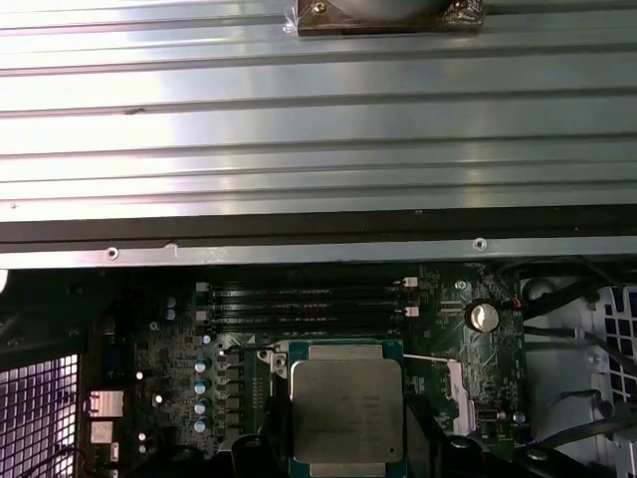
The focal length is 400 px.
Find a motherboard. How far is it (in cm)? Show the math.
Position in the image: (213, 334)
Endpoints: (130, 369), (525, 369)
Apparent size = 525 - 130 = 395 px
True size ~ 28.7 cm
Distance from the camera = focal length * true size / apparent size = 400 * 28.7 / 395 = 29.1 cm
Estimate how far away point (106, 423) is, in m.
0.259
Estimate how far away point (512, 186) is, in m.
0.316
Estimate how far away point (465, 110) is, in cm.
32.3
